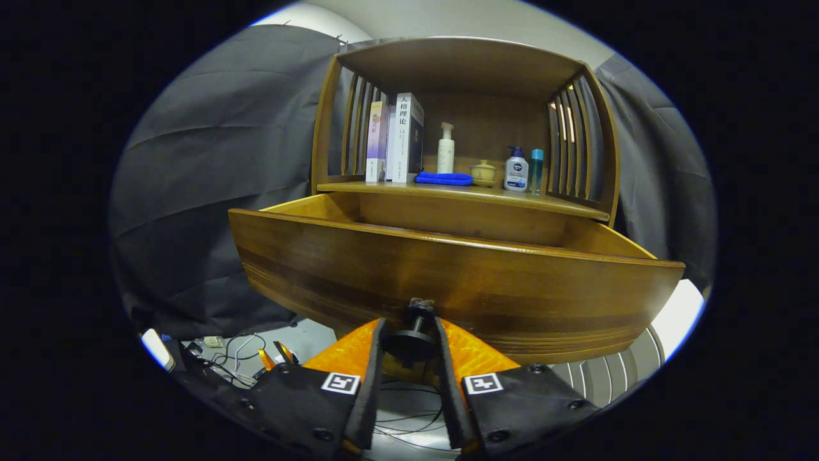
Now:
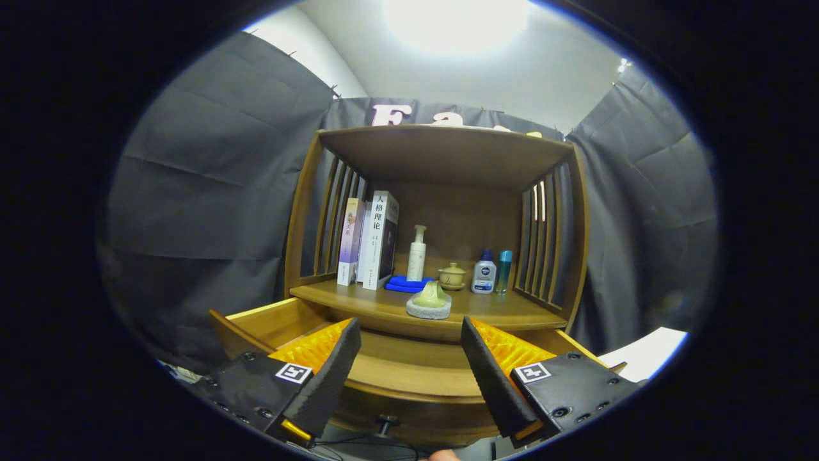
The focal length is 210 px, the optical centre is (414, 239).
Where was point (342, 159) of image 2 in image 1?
[361, 75]
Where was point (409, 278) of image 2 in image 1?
[440, 171]
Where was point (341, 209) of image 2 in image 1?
[365, 117]
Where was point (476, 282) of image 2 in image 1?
[508, 178]
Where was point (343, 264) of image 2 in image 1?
[371, 160]
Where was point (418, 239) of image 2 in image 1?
[446, 136]
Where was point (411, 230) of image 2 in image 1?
[438, 129]
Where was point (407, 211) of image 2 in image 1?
[432, 117]
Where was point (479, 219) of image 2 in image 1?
[506, 124]
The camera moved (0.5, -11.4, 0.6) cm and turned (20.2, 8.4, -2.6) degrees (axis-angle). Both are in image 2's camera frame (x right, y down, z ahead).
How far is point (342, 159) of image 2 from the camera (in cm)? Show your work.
Match in image 1: (361, 75)
Lens distortion: too large to triangulate
Estimated depth ≈ 50.0 cm
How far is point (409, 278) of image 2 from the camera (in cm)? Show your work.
Match in image 1: (440, 171)
Lens distortion: too large to triangulate
Estimated depth ≈ 54.7 cm
